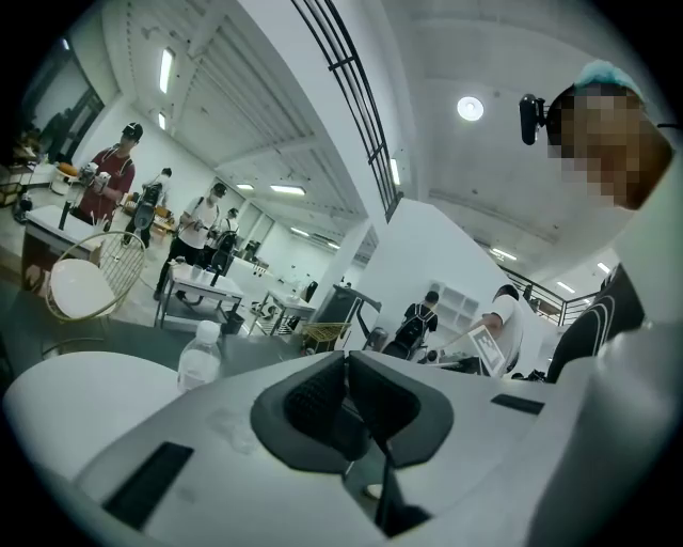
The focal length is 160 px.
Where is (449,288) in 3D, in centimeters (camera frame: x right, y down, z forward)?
(186.4, 28.0, 258.3)

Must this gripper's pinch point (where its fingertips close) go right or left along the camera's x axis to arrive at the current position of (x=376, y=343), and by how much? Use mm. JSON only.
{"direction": "right", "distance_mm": 473}

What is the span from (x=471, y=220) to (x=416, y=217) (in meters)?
4.075

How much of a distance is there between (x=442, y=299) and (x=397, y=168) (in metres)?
4.773

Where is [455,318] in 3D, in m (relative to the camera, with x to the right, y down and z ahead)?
(1.881, 0.782, 2.404)

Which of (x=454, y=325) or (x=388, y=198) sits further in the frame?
(x=388, y=198)

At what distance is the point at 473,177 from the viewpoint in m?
3.715

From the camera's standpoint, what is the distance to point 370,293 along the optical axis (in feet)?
10.639

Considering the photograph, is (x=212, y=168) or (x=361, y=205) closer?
(x=361, y=205)

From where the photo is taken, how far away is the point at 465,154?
320.1cm

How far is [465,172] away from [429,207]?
2367 millimetres

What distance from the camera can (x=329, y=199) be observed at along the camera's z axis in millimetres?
3367

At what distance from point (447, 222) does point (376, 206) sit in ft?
5.339

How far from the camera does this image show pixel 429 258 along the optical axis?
295.3cm

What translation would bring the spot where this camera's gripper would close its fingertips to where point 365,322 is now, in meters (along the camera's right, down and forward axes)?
(0.251, 0.570, 1.891)

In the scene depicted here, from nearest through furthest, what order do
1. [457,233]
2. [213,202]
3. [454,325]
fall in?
1. [213,202]
2. [454,325]
3. [457,233]

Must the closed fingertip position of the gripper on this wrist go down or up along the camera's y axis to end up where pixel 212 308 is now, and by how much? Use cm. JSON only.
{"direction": "down", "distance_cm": 32.9}

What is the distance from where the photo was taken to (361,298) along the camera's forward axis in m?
2.028

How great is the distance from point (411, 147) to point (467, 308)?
3904mm

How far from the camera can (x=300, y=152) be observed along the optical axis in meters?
2.178

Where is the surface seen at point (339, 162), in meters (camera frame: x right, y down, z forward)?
(-0.065, -1.359, 1.760)

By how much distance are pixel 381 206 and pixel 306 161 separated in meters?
1.598

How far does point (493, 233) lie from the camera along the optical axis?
5.060 m

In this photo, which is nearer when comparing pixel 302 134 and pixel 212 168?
pixel 302 134

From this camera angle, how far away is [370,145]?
2.223 metres

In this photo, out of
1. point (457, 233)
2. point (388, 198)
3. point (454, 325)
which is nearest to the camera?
point (454, 325)

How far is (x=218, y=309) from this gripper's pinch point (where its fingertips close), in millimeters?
2035
